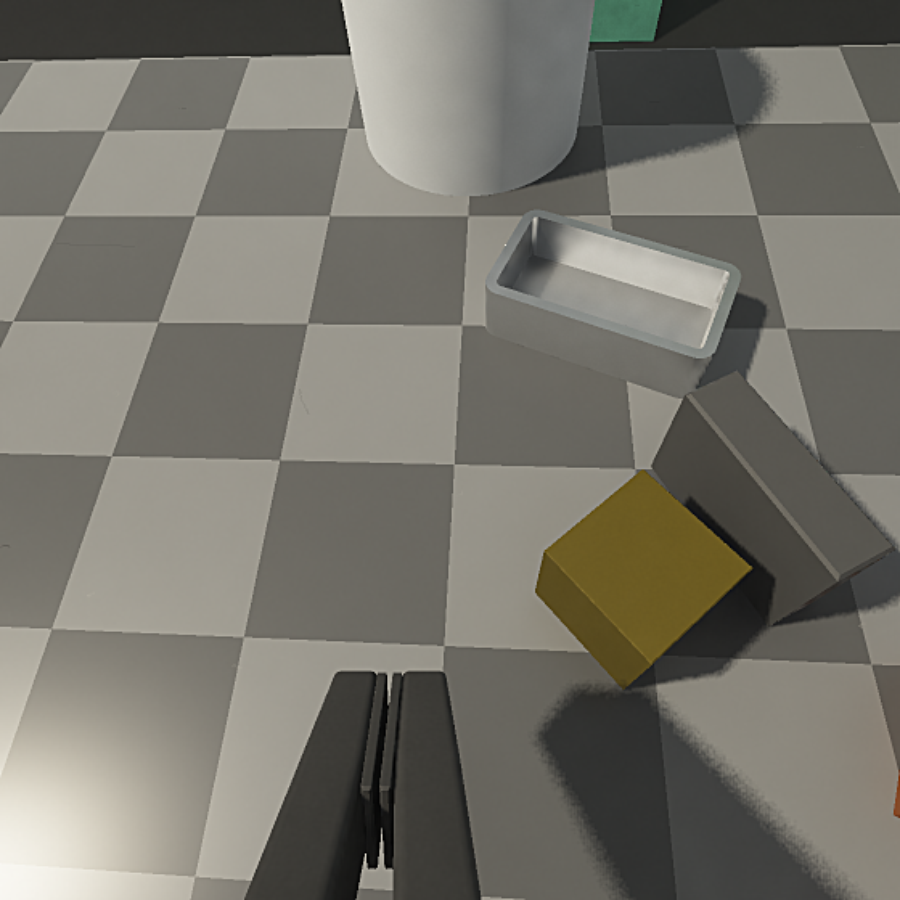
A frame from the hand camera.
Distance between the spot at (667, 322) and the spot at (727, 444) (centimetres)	7.2
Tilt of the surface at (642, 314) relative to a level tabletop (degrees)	0
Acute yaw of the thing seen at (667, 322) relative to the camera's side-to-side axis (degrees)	26
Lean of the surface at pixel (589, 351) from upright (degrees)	0
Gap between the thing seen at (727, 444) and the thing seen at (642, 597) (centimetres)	1.0
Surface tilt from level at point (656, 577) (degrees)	0
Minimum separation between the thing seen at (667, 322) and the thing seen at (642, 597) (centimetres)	4.5
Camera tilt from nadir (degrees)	29
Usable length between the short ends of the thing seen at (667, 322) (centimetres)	6.2
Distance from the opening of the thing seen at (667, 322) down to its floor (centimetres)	1.6
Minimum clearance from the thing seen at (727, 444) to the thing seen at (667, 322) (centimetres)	1.7
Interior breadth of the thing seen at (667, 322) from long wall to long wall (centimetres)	3.2
